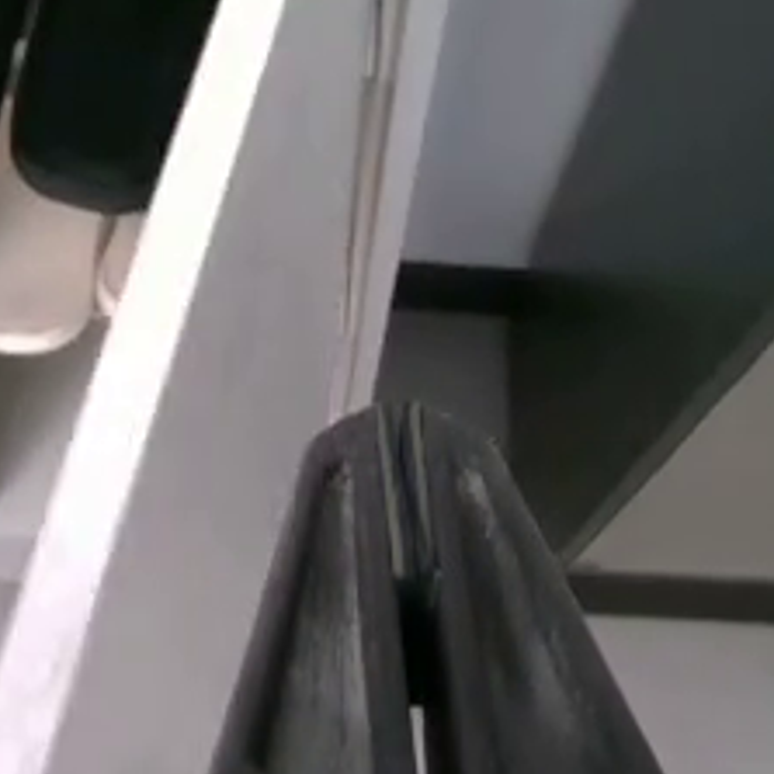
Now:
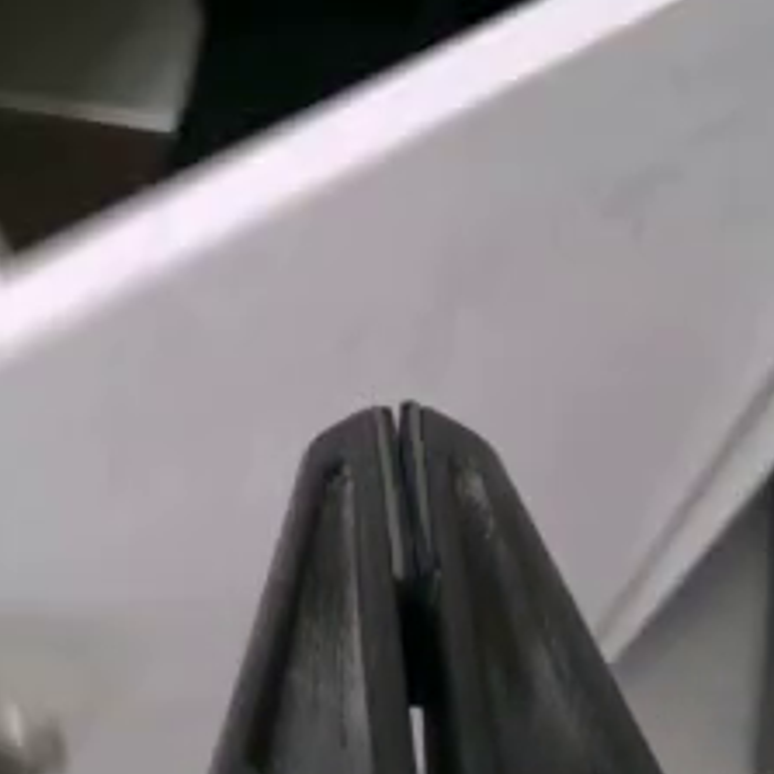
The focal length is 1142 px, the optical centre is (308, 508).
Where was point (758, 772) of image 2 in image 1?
hidden
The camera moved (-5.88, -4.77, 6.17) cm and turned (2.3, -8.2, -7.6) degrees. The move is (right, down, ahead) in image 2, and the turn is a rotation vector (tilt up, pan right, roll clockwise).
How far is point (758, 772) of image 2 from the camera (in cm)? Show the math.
In image 1: hidden, so can't triangulate
Depth by eye ≈ 92.3 cm
